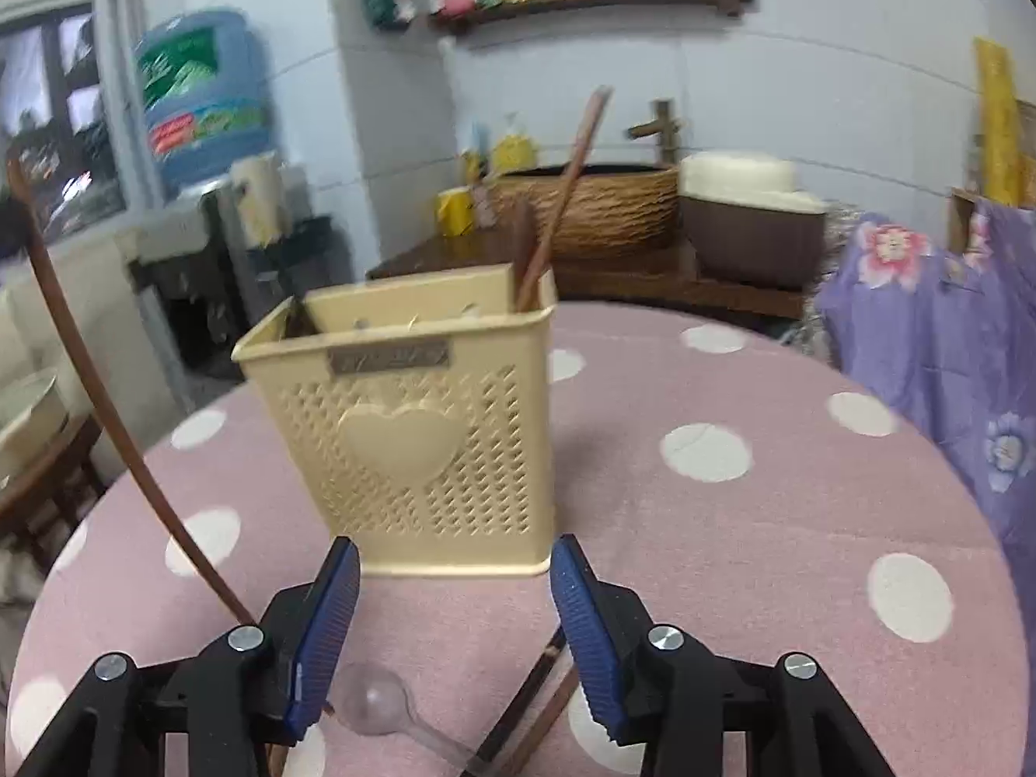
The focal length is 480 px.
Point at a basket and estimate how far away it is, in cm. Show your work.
Pixel: (413, 416)
Edge pixels: (273, 420), (548, 420)
Size in pixels = 548 - 273 = 275 px
True size: about 12.9 cm
Distance = focal length * true size / size in pixels = 480 * 12.9 / 275 = 22.5 cm
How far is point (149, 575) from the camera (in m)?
0.301
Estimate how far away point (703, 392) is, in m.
0.383
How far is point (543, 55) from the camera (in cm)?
87.6
